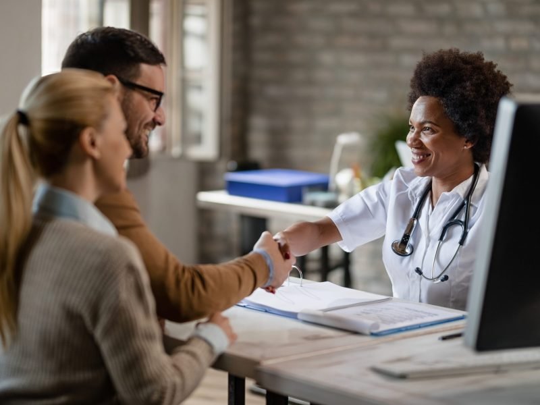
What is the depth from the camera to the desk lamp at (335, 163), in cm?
524.2
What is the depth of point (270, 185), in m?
5.012
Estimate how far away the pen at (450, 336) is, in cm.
284.6
